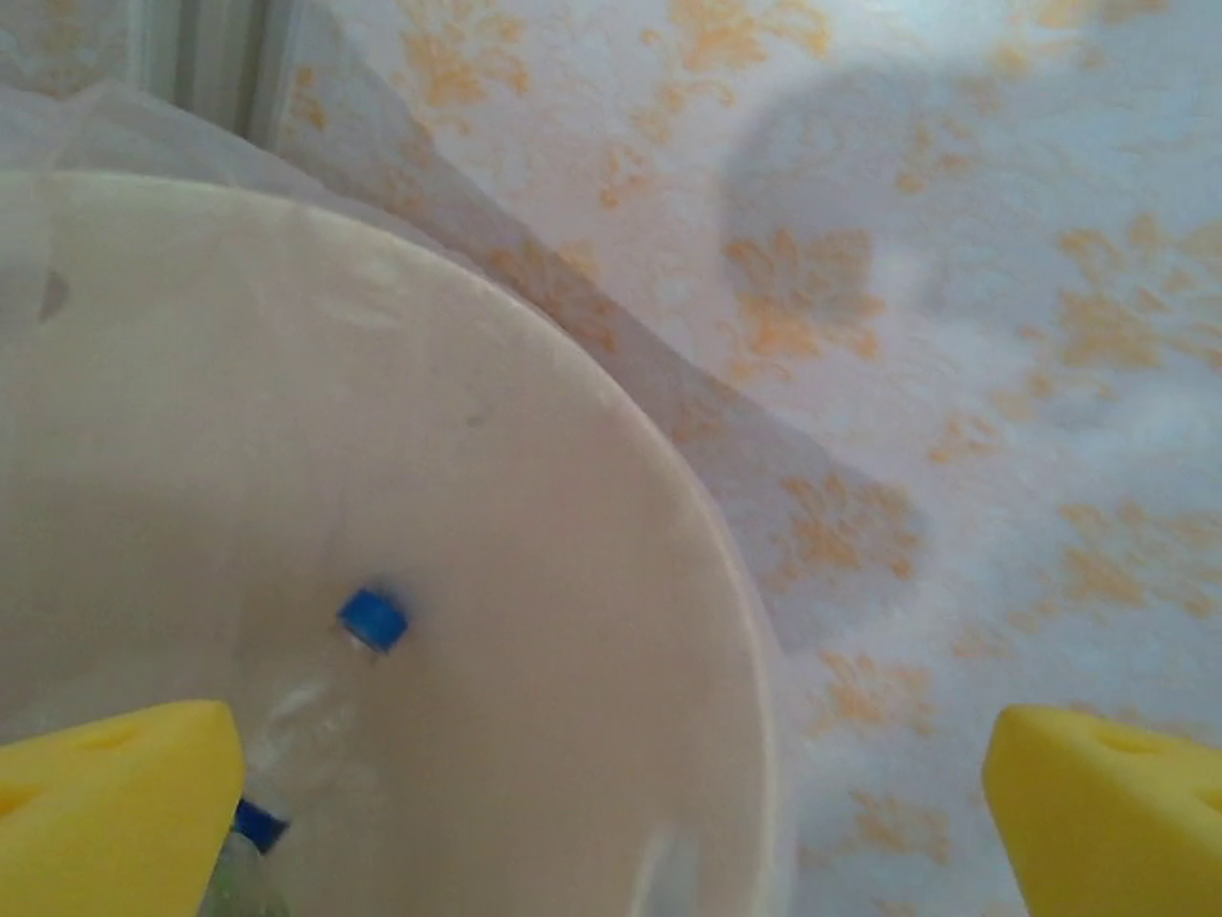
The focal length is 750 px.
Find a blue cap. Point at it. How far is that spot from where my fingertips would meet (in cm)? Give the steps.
Where the fingertips would meet: pixel (611, 738), depth ≈ 9.4 cm
Blue cap: pixel (371, 616), depth ≈ 32.9 cm
Ahead = object depth - fingertip depth = 32.9 - 9.4 = 23.5 cm
Right of the fingertips ≈ -10.2 cm
Down from the fingertips ≈ 3.4 cm
Total distance = √(ahead² + right² + down²) = √(23.5² + (-10.2)² + 3.4²) = 25.8 cm
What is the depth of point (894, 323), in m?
0.239
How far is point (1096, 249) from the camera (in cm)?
20.5
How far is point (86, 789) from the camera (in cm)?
6.9
